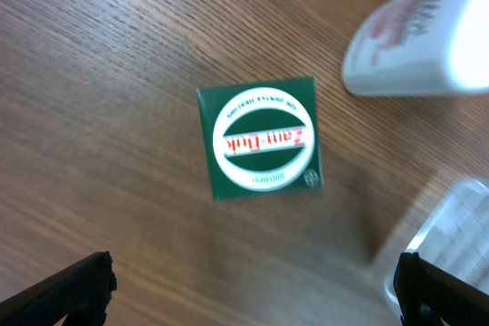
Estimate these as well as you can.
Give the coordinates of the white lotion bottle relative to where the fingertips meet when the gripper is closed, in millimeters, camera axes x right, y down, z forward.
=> (60, -73, 2)
